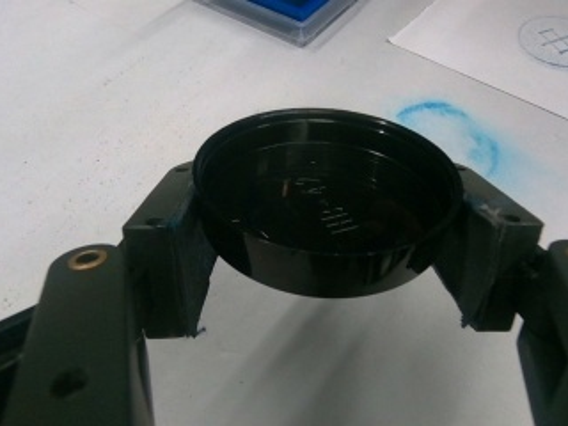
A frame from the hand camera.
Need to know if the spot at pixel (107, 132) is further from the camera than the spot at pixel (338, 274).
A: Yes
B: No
A
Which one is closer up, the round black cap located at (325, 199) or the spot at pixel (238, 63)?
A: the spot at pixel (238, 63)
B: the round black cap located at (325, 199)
B
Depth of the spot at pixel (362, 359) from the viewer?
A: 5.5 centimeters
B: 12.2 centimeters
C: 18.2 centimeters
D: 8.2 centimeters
B
